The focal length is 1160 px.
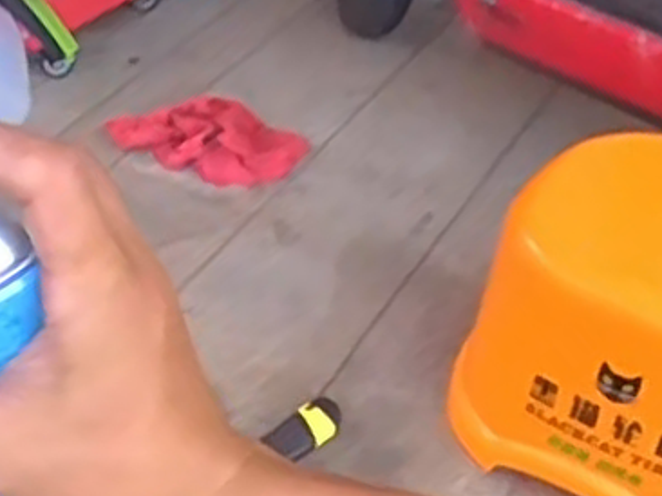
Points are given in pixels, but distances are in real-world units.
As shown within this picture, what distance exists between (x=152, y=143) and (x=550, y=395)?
23.05 inches

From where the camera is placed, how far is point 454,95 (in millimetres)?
1508

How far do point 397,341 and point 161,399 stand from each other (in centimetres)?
84.7

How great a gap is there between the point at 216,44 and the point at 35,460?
1295 mm

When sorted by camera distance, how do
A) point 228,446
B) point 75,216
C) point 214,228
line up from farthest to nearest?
1. point 214,228
2. point 228,446
3. point 75,216

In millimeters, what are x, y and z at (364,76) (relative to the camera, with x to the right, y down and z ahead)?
(40, -213, 1494)

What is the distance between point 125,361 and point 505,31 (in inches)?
40.13

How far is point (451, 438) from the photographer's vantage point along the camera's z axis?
1052mm

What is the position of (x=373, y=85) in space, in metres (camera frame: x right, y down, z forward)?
(0.050, -0.198, 1.466)

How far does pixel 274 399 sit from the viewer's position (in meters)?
1.061

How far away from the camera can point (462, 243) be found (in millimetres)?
1212

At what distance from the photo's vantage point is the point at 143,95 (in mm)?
1487

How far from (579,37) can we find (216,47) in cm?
54.0

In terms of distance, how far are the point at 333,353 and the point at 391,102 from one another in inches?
17.88

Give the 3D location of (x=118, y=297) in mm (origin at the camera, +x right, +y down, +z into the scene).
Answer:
(-60, 14, 322)

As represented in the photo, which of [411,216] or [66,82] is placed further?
[66,82]

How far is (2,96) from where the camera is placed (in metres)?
1.232

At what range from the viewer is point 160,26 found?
158.3cm

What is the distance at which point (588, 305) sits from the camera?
2.939 feet

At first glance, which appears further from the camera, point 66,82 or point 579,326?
point 66,82

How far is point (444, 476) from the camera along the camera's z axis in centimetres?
102.5

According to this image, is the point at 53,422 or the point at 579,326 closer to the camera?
the point at 53,422

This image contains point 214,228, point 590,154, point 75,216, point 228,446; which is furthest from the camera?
point 214,228
